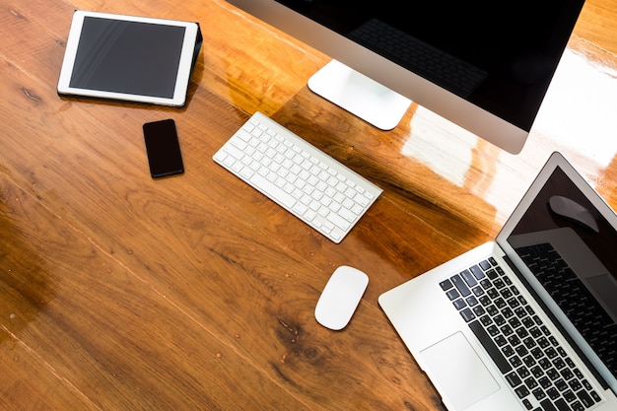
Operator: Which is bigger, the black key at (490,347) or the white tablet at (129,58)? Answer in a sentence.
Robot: When the white tablet at (129,58) is compared to the black key at (490,347), the one with the greater longest dimension is the white tablet.
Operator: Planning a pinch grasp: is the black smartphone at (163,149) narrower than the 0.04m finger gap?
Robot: No.
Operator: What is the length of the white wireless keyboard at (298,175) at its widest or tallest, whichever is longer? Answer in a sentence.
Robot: Based on the photo, the length of the white wireless keyboard at (298,175) is estimated at 0.27m.
